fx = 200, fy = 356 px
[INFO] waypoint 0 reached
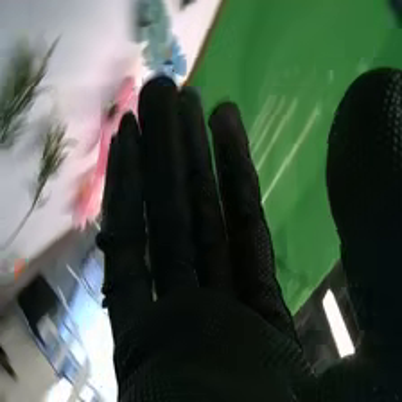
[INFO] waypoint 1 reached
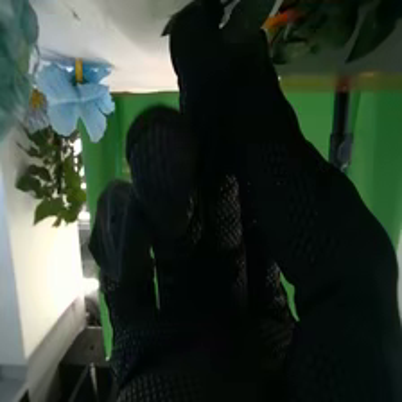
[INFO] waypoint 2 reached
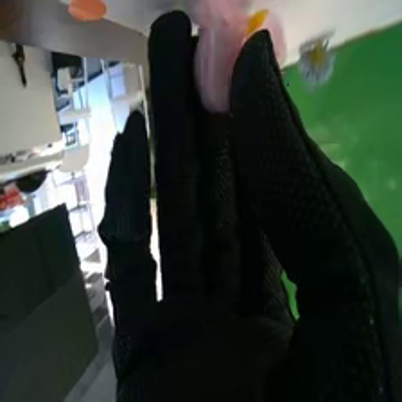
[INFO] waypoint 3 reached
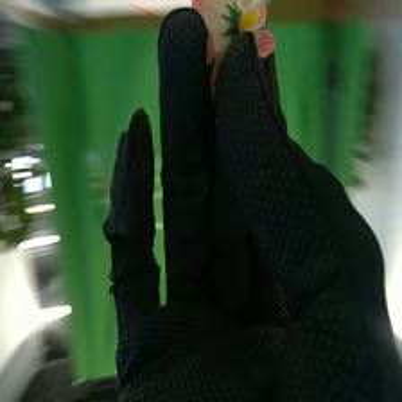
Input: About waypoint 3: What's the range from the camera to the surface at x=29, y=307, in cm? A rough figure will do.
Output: 269 cm
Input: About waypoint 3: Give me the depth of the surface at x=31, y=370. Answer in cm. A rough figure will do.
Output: 263 cm
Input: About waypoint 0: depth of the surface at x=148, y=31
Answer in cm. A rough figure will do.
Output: 21 cm
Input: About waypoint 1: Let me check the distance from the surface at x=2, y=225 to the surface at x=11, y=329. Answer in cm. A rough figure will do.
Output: 66 cm
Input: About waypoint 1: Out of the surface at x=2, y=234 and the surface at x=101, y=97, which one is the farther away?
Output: The surface at x=2, y=234
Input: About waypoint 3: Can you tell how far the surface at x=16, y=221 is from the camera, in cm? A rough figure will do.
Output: 215 cm
